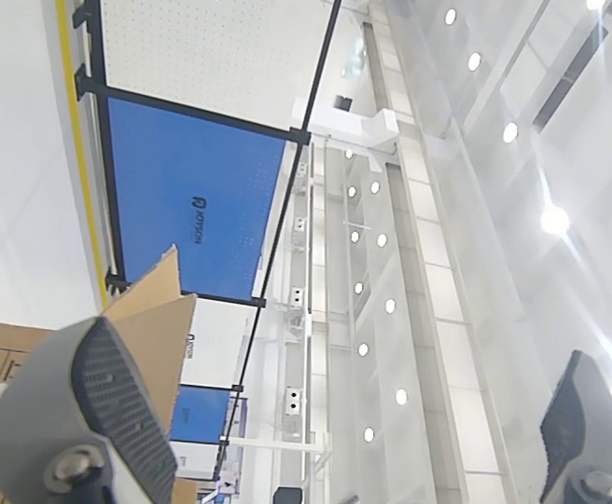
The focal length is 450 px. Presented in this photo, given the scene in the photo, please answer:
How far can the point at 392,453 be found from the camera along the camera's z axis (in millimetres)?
6220

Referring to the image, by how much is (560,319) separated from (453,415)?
1.730 metres

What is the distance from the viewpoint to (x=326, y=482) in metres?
6.439

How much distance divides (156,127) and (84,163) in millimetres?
441

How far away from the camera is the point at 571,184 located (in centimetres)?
504.4

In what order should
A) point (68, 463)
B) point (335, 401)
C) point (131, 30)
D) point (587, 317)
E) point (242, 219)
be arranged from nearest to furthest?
1. point (68, 463)
2. point (131, 30)
3. point (242, 219)
4. point (587, 317)
5. point (335, 401)

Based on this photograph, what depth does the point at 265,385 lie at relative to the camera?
23.355 feet

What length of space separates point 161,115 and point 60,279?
1.035 m

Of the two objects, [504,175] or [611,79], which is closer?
[611,79]

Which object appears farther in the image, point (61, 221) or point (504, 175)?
point (504, 175)

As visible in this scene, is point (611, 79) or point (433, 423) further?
point (433, 423)

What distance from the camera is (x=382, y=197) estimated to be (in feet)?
26.927

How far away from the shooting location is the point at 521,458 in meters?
4.997

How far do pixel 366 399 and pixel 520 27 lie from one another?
5.755 meters

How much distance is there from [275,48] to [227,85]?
0.305 m

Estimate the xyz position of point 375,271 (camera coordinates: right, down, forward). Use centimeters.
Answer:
(125.2, 35.0, 795.6)

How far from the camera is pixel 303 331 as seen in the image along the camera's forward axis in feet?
25.178

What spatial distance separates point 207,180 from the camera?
277.3 centimetres

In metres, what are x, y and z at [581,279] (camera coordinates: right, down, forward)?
(3.053, 0.288, 4.716)

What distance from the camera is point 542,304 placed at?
5.179 metres

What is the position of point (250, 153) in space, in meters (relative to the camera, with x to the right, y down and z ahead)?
(-0.305, -0.547, 2.664)

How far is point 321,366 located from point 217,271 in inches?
184.20

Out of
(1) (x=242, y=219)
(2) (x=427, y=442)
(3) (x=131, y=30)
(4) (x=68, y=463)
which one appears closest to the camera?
(4) (x=68, y=463)
